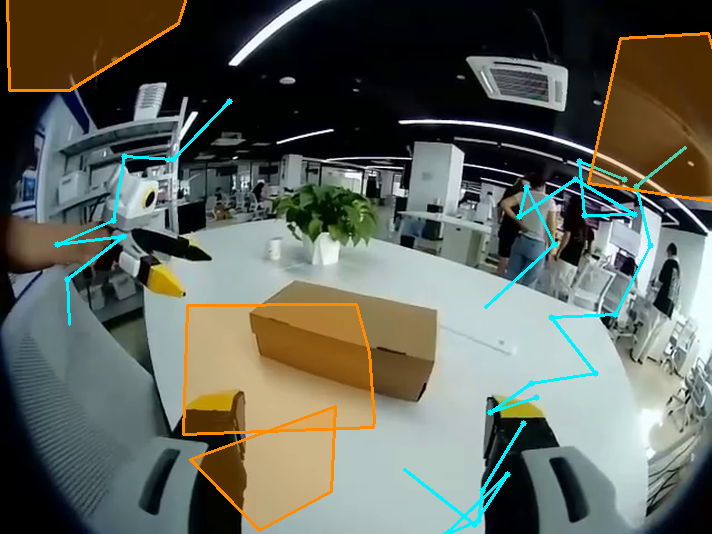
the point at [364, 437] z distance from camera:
27 cm
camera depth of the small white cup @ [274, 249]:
86 cm
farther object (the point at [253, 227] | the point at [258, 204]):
The point at [258, 204]
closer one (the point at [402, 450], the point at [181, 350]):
The point at [402, 450]
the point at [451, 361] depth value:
43 cm
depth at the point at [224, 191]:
557 cm
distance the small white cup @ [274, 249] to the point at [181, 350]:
58 cm
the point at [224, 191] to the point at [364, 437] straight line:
731 cm
